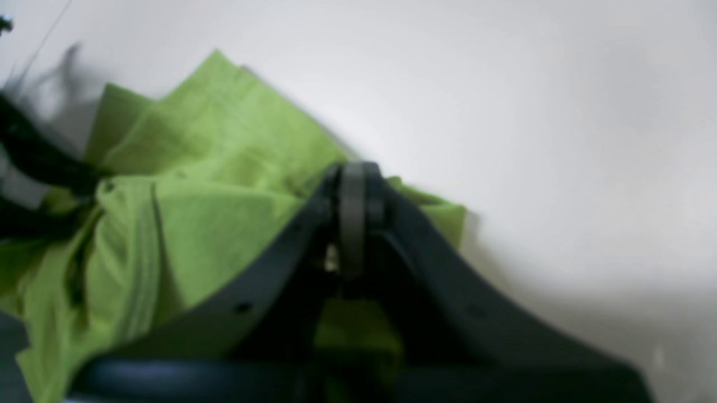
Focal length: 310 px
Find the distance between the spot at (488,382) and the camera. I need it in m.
0.038 m
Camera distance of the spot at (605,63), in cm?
11.1 cm
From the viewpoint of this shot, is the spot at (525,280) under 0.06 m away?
no
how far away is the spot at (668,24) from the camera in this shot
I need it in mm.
106 mm
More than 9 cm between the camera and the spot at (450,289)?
no
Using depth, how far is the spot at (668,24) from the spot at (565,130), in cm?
4.9 cm
